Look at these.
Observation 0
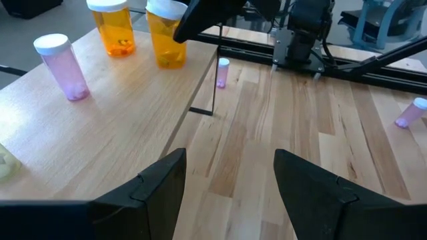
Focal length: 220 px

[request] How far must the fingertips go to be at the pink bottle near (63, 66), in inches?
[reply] 7.4
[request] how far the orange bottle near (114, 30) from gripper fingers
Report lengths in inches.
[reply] 9.3
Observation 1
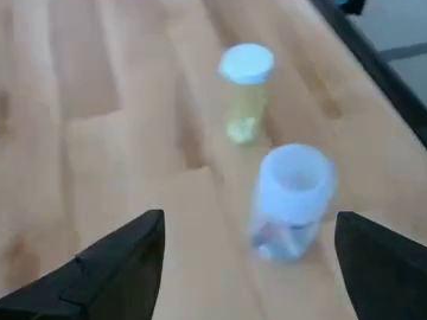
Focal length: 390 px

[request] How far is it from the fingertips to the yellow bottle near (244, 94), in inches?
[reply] 4.7
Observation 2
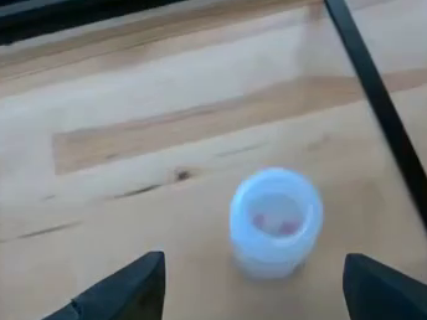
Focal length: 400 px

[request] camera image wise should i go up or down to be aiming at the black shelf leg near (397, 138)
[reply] up
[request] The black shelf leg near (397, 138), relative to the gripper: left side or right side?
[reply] right
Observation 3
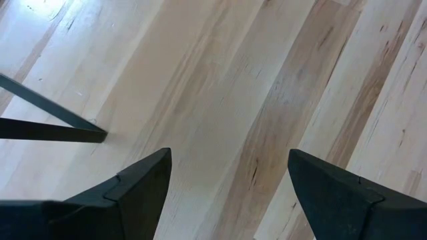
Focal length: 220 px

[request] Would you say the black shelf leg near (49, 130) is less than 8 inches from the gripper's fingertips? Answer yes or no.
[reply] Yes
